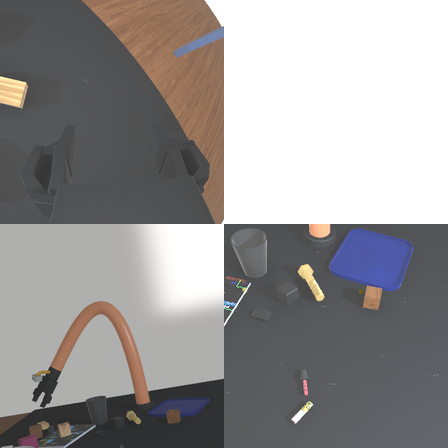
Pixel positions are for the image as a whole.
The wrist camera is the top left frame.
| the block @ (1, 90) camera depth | 13 cm. |
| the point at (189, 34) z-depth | 165 cm. |
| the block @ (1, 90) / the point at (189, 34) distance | 222 cm. |
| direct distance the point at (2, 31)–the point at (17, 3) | 6 cm. |
